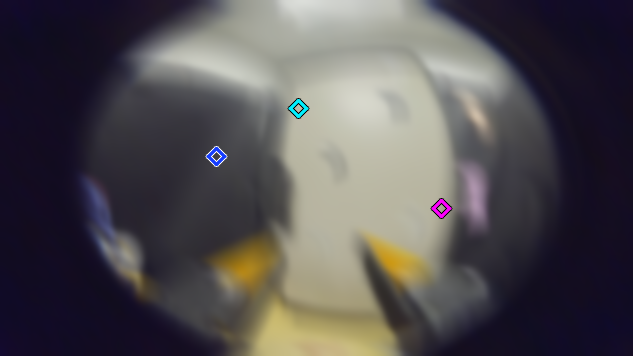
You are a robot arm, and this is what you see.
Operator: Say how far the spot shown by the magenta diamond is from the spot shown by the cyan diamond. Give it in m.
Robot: 0.412 m.
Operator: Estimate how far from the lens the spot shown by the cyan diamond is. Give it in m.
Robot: 0.364 m.
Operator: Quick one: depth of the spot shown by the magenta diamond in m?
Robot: 0.215 m.
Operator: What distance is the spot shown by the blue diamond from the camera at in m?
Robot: 1.024 m.
